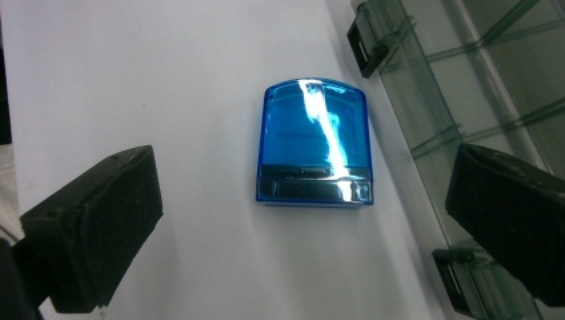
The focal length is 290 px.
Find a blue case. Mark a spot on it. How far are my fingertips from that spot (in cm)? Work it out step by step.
Where the fingertips would meet: at (304, 176), depth ~ 11.2 cm
Blue case: at (313, 143), depth ~ 12.8 cm
Forward = object depth - fingertip depth = 12.8 - 11.2 = 1.6 cm
Right of the fingertips ~ 0.5 cm
Down from the fingertips ~ -1.4 cm
Distance = sqrt(forward**2 + right**2 + down**2) = sqrt(1.6**2 + 0.5**2 + (-1.4)**2) = 2.2 cm
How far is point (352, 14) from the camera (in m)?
0.165
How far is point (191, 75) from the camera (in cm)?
15.5
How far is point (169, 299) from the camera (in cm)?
12.9
